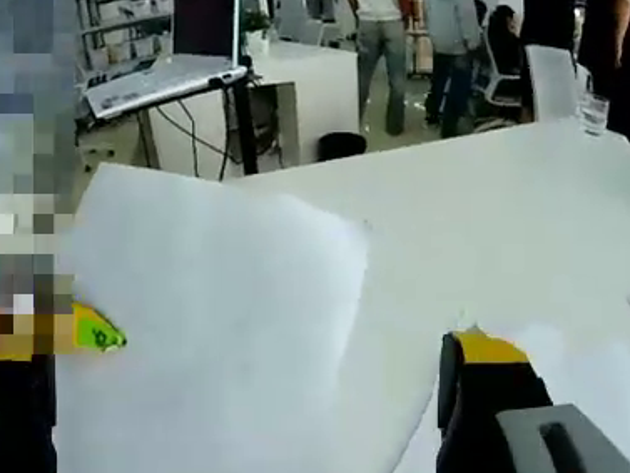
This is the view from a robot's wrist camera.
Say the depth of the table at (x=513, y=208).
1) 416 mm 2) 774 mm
1
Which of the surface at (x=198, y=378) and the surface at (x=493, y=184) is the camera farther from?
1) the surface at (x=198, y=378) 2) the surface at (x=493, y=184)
2
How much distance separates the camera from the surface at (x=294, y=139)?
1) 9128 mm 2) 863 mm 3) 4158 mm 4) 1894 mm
4
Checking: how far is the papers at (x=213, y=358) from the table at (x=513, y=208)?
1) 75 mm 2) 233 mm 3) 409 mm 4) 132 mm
3
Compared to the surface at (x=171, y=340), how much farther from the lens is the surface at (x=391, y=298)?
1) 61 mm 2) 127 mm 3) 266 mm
2
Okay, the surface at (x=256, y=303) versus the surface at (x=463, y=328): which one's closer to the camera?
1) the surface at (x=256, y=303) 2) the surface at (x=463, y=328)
1
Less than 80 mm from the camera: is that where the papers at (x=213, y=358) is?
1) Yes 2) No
2
